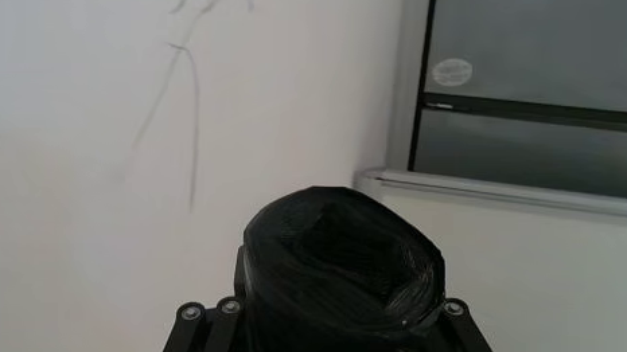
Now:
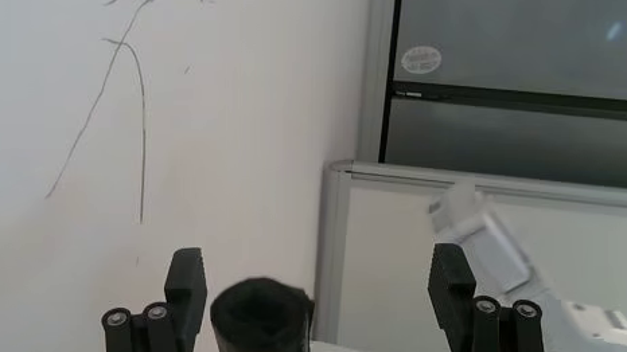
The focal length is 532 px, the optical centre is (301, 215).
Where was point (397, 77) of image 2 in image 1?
[428, 88]
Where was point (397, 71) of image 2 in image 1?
[428, 83]
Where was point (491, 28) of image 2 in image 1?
[523, 42]
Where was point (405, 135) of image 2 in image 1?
[436, 145]
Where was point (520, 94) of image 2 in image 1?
[550, 108]
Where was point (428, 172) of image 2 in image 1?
[457, 181]
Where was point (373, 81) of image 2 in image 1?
[404, 92]
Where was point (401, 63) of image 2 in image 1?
[432, 75]
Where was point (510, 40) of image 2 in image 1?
[542, 55]
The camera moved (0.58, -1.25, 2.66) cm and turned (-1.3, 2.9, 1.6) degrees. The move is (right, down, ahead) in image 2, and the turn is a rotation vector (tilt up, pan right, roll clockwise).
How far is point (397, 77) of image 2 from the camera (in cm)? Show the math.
Same point in image 1: (428, 88)
Lens distortion: small
With the camera's turn undone = (428, 88) rotated by (1.3, -2.9, -1.6) degrees = (397, 73)
Shift in y = 73 - 77 = -4 px, too small to triangulate
Estimated depth: about 105.2 cm
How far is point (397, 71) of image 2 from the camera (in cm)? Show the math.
Same point in image 1: (428, 83)
Lens distortion: small
With the camera's turn undone = (428, 83) rotated by (1.3, -2.9, -1.6) degrees = (397, 68)
Shift in y = 68 - 71 = -3 px, too small to triangulate
Estimated depth: about 104.9 cm
